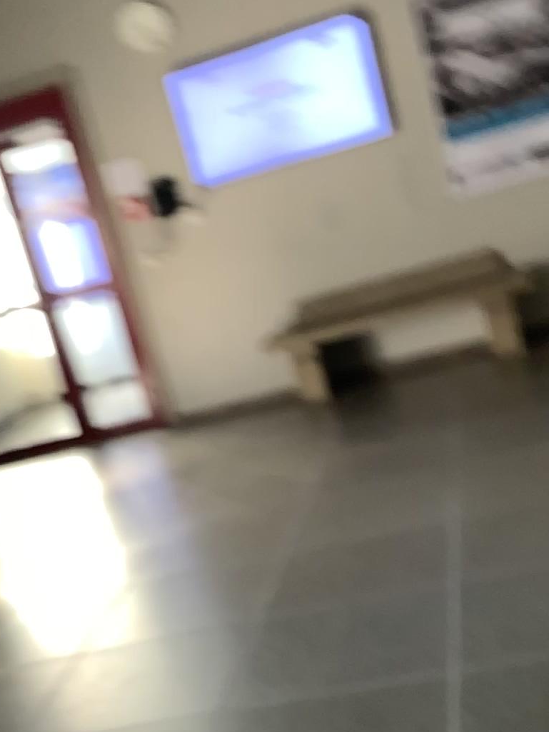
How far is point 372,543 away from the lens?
4.34 meters

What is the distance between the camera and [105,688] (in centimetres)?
370

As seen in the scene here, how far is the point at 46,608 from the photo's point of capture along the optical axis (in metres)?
4.65

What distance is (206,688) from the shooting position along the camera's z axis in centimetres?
348

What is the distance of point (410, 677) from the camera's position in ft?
10.4
